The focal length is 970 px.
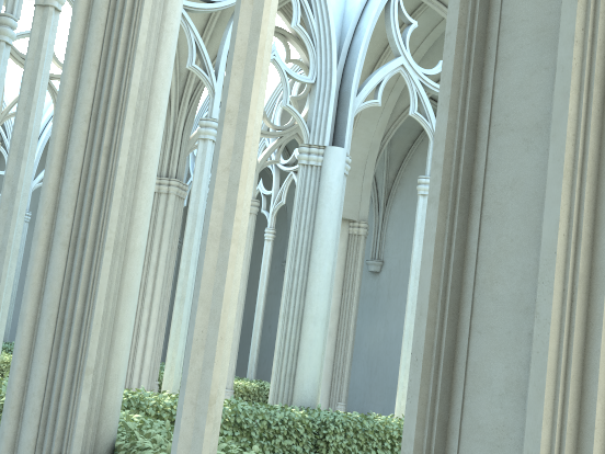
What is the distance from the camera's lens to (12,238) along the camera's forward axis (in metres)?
6.95

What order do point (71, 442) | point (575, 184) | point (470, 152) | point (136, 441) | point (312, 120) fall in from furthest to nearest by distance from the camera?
point (312, 120) > point (136, 441) > point (71, 442) > point (470, 152) > point (575, 184)

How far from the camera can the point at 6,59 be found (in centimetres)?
831

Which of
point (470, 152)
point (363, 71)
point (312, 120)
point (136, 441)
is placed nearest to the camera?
point (470, 152)

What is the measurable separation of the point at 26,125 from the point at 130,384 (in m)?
8.98

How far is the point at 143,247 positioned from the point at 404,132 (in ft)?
59.5

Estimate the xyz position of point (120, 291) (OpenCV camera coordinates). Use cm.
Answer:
(-105, 37, 557)

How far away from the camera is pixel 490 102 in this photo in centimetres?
255

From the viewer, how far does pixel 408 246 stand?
23267 mm

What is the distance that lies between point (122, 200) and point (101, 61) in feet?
2.70

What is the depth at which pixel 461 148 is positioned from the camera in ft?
8.38

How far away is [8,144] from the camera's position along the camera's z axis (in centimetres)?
2301

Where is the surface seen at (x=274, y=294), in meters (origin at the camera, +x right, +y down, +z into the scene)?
(-0.81, 1.92, 27.91)

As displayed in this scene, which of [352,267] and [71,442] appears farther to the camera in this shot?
[352,267]

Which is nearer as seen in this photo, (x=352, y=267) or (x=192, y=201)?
(x=192, y=201)

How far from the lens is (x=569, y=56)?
224 centimetres

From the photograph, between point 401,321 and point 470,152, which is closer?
point 470,152

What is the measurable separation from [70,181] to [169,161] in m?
10.6

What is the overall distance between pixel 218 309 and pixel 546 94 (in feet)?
6.78

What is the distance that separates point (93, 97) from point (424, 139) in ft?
60.6

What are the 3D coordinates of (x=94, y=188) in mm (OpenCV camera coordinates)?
(-1164, -218, 5403)

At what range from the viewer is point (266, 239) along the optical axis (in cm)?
2048

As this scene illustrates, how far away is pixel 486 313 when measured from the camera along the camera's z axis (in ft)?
8.00
